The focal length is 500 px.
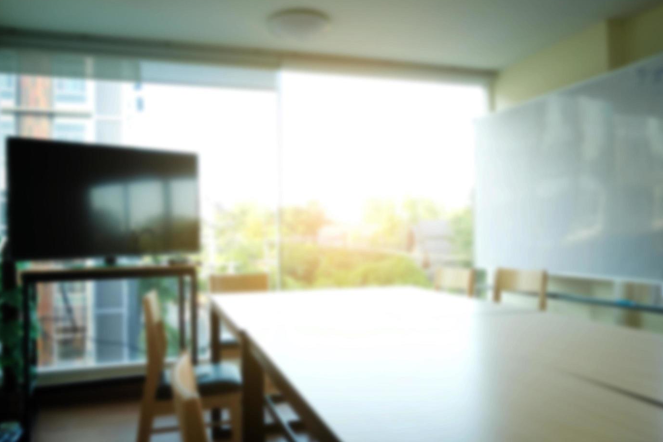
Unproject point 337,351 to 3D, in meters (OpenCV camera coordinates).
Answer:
(0.02, 0.40, 1.56)

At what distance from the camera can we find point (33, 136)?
381cm

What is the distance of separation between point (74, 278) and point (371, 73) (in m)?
3.03

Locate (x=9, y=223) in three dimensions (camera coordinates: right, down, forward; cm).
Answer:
(-197, 1, 307)

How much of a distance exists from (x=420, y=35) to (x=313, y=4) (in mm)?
1019

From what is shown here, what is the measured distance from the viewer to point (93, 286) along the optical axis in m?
3.97

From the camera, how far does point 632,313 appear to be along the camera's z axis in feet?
11.8

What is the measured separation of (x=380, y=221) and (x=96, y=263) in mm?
2553

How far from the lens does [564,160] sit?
151 inches

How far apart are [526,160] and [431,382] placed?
11.2 feet

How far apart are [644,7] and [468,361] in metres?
3.39

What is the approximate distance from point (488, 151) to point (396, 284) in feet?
4.99

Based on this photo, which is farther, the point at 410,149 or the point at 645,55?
the point at 410,149

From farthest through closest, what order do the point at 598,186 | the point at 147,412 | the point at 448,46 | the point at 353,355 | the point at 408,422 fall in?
the point at 448,46, the point at 598,186, the point at 147,412, the point at 353,355, the point at 408,422

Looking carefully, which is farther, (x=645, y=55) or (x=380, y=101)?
(x=380, y=101)

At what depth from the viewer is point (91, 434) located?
2992 mm

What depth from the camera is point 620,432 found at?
0.91 metres

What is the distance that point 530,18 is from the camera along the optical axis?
12.1 feet

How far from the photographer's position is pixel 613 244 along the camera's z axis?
342cm

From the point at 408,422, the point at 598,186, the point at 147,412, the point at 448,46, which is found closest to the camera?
the point at 408,422

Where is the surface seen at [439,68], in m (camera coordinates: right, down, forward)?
(1.03, -1.45, 4.82)

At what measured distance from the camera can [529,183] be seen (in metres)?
4.16

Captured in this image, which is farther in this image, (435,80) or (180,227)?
(435,80)
